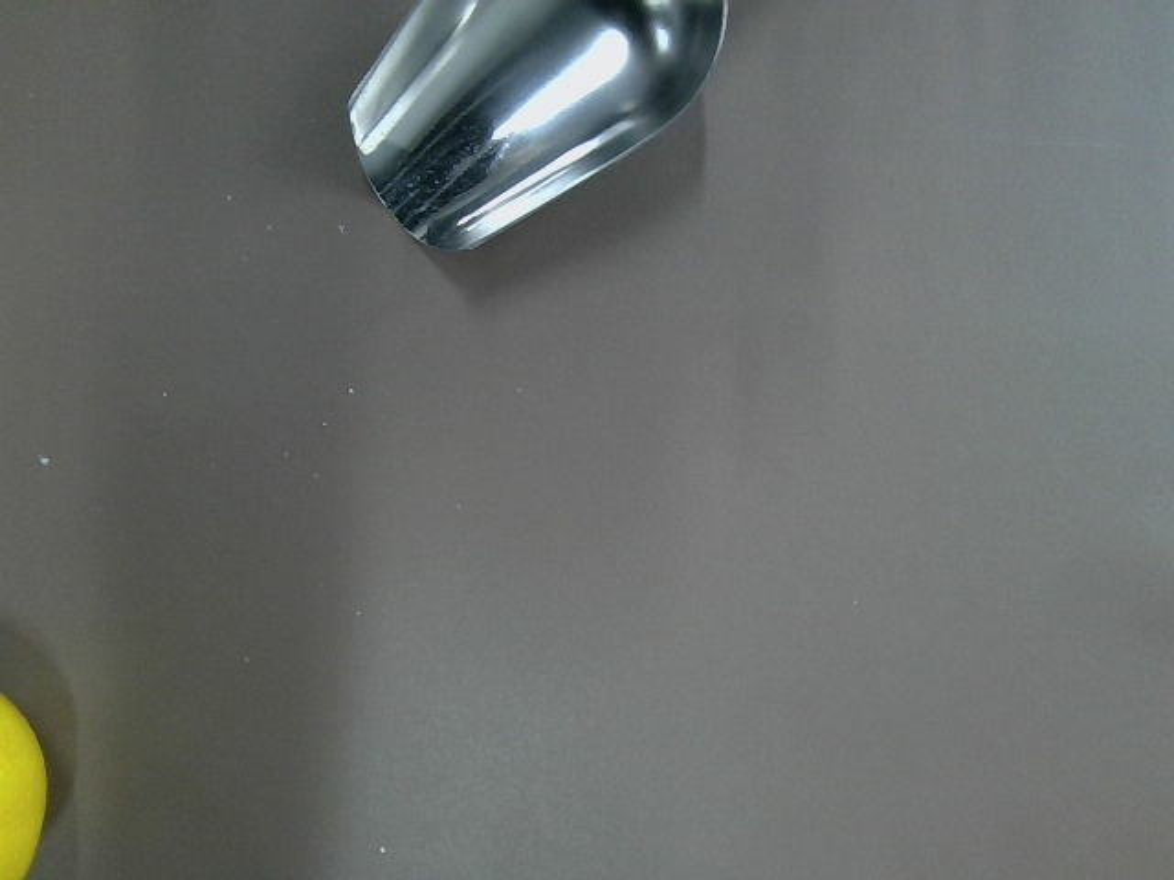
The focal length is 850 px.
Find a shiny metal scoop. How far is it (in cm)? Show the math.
Position in the image: (496, 101)
Opposite edges: (353, 124), (664, 124)
Apparent size = 664 - 353 = 311 px
Real size ≈ 11.5 cm
Depth = focal length × real size / apparent size = 850 × 11.5 / 311 = 31.4 cm
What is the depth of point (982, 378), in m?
0.346
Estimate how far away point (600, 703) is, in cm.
33.8
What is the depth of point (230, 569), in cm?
32.8
